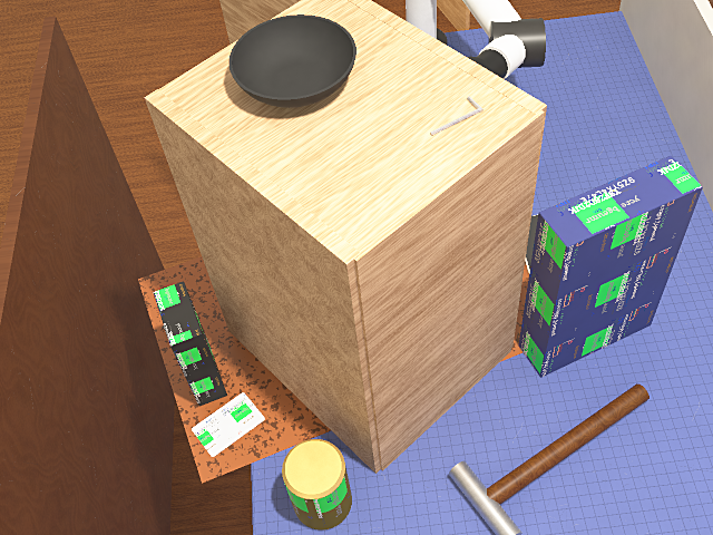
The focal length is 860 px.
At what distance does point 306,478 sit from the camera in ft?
3.23

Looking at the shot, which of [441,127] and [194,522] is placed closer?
[441,127]

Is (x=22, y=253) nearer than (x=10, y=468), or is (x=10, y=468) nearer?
(x=10, y=468)

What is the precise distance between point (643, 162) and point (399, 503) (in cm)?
68.8

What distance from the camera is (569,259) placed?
95.0 cm

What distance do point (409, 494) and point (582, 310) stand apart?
12.42 inches

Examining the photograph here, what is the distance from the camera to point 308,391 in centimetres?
110.6

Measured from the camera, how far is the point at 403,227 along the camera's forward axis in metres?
0.76

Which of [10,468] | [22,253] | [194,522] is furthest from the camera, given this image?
[194,522]

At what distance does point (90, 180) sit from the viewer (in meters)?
1.59

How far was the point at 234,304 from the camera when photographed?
1123 millimetres

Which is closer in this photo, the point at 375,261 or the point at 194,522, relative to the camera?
the point at 375,261

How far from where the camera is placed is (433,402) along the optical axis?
1087mm

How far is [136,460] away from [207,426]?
0.58 metres

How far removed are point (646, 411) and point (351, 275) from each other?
563mm

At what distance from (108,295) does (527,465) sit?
89.6cm

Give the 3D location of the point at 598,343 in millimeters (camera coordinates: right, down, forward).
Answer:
(329, 104, 1163)

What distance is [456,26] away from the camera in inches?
108.87

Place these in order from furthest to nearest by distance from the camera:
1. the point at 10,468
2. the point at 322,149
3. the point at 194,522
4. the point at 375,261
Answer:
the point at 194,522 > the point at 10,468 > the point at 322,149 > the point at 375,261

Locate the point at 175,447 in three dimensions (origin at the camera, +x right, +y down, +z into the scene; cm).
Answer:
(-41.7, 41.4, 197.3)

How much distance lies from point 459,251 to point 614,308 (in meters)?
0.33

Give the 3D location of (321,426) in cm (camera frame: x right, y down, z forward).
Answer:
(-4.7, 21.2, 114.3)

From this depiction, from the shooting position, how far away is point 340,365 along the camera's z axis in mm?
927
